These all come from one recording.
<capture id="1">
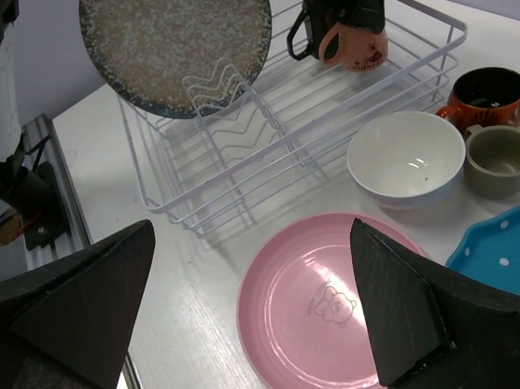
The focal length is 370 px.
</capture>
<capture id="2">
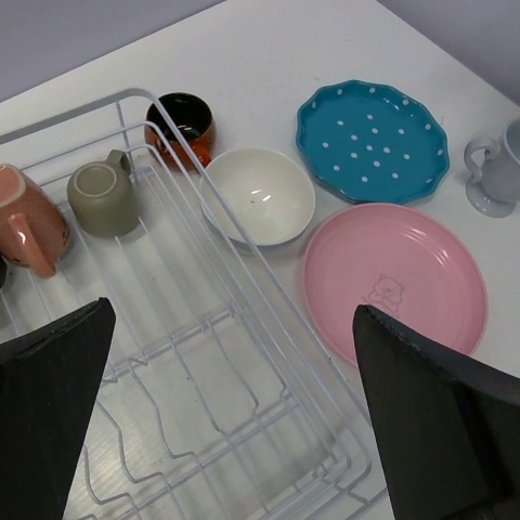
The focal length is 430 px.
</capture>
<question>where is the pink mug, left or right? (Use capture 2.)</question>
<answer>left</answer>
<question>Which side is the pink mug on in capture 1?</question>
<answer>right</answer>
